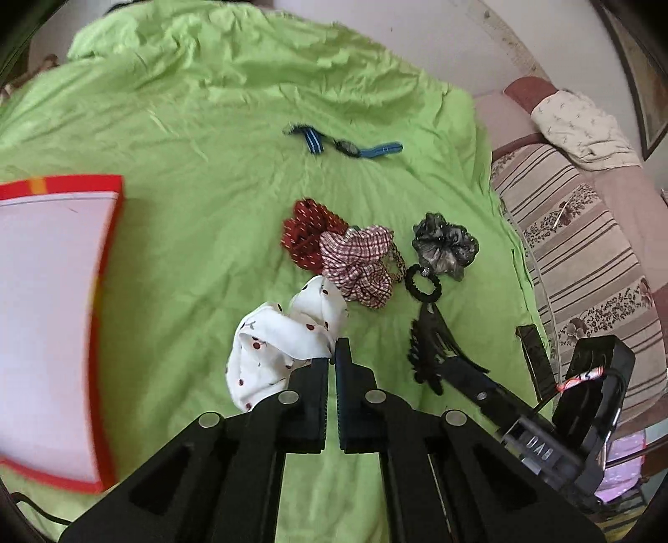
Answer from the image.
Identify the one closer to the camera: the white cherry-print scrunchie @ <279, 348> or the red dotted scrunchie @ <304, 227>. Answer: the white cherry-print scrunchie
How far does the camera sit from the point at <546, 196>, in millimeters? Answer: 449 millimeters
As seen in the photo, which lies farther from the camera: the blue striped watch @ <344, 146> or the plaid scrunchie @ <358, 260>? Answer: the blue striped watch
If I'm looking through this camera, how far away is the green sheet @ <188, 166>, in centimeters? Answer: 24.3 centimeters
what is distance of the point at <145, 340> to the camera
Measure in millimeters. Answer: 151 millimeters
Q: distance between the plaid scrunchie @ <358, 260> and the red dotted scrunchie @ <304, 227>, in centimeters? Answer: 6.3 centimeters
